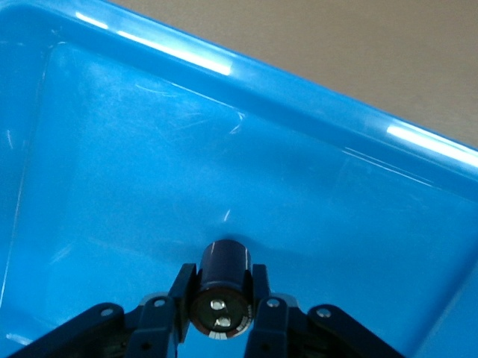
Query: Of the capacitor and the blue tray, which lies nearer to the camera?
Result: capacitor
Query: What's the minimum gripper opening that fits around the capacitor (centimeters)? Round it. Just the number.
Result: 3
Query: Length of the capacitor (longest side) (centimeters)? Round it. Just the number.
Result: 5
